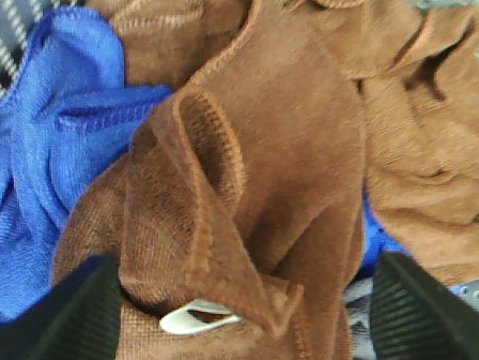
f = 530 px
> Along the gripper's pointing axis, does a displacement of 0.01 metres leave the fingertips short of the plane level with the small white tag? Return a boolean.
True
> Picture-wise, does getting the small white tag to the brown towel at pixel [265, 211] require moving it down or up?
Up
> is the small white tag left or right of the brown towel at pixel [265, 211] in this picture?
Left
